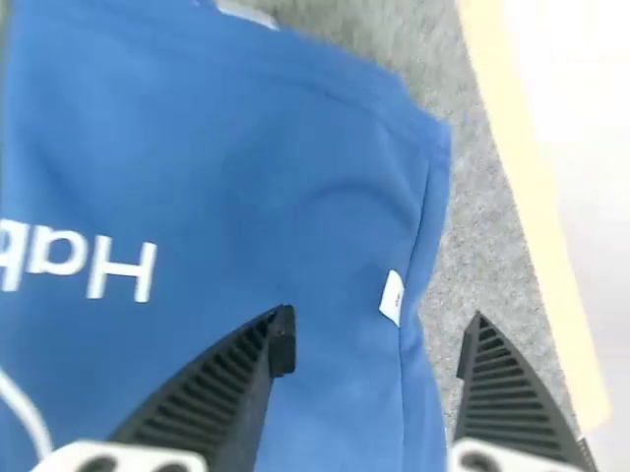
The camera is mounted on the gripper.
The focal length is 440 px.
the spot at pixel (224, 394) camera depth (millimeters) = 92
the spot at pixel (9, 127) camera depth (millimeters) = 150
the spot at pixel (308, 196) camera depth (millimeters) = 209
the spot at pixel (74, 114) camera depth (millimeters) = 160
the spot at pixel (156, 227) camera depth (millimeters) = 173
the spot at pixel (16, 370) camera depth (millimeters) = 151
